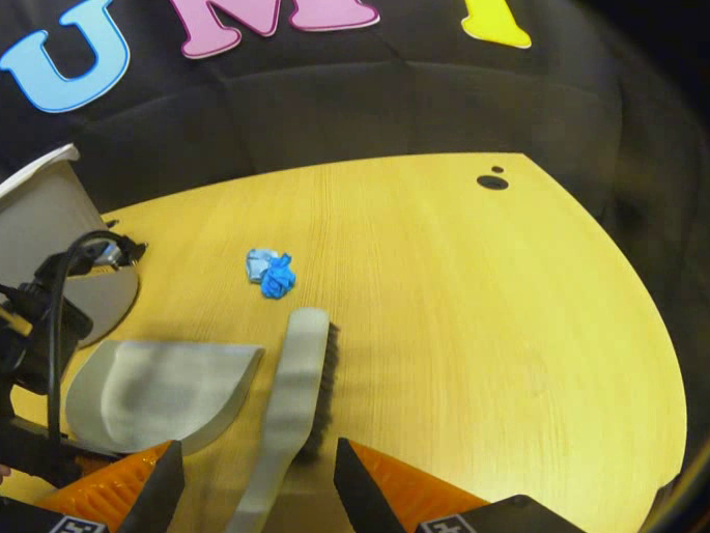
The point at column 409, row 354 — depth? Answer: approx. 29.6 cm
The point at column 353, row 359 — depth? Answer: approx. 29.4 cm
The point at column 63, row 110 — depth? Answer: approx. 43.2 cm
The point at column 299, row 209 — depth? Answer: approx. 51.3 cm
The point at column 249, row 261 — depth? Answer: approx. 37.7 cm
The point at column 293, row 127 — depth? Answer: approx. 56.8 cm
